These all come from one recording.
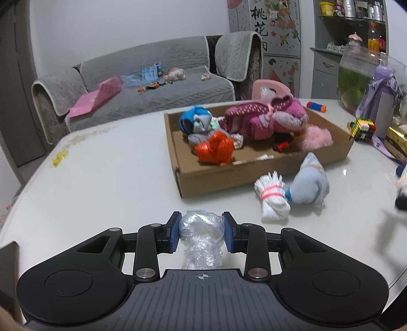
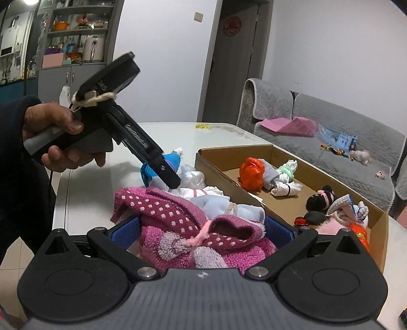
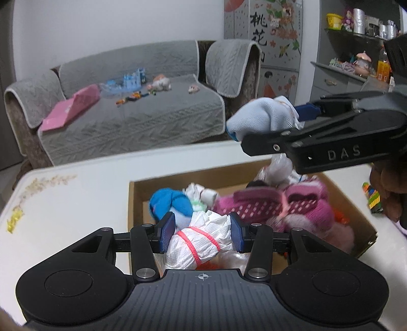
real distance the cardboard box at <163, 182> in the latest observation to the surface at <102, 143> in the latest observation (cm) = 86
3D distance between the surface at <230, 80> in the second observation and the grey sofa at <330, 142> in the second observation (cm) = 154
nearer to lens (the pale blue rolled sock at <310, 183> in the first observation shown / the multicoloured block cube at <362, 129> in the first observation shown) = pale blue rolled sock
